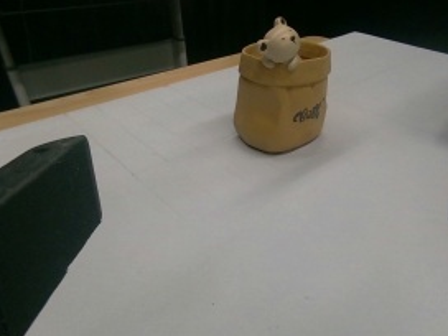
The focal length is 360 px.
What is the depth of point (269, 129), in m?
0.29
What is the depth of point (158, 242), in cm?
21.9
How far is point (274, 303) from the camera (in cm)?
18.4
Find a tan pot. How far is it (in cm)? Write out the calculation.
Location: (282, 94)
Endpoints: (237, 92), (324, 100)
Size in pixels = sqrt((324 - 237)^2 + (100 - 92)^2) = 87 px
Physical size ≈ 7.4 cm
Depth = focal length * physical size / size in pixels = 360 * 7.4 / 87 = 30.6 cm
